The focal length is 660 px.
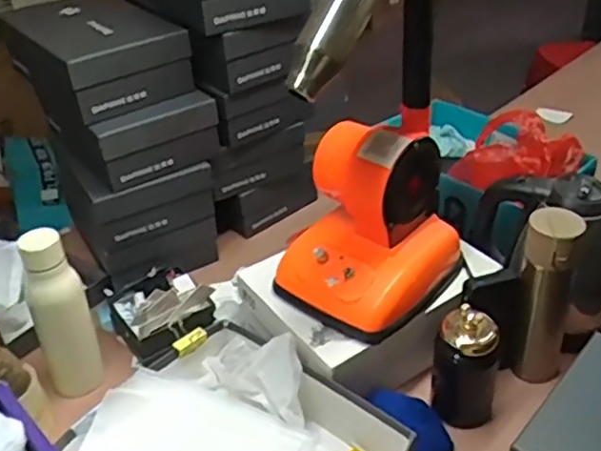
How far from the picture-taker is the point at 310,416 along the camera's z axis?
2.703ft

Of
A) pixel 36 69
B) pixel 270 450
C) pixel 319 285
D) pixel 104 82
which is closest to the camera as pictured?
pixel 270 450

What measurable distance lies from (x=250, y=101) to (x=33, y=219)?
1550mm

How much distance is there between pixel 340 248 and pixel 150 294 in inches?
11.31

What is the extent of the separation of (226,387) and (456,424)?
286mm

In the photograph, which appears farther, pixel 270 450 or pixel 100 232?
pixel 100 232

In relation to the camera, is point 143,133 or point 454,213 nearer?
point 143,133

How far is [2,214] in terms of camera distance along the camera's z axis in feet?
8.28

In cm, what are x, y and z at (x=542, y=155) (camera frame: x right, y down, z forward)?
(37.9, -10.9, 100.7)

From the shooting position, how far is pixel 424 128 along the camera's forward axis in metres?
0.80

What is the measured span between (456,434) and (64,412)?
512mm

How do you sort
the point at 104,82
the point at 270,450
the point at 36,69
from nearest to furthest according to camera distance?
1. the point at 270,450
2. the point at 104,82
3. the point at 36,69

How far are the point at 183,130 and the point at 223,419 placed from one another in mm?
401

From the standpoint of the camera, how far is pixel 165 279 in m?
0.97

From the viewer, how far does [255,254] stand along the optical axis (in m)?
1.20

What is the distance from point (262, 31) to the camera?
37.60 inches

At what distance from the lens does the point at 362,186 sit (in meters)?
0.79

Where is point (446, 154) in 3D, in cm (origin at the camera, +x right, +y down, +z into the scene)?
(27.5, -13.3, 122.5)

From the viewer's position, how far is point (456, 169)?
40.25 inches

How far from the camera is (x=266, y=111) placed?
1.04 meters

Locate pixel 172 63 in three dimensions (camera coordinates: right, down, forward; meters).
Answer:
(-0.185, -0.236, 0.965)

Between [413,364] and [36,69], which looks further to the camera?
[36,69]

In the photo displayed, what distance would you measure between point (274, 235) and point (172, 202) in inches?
9.19
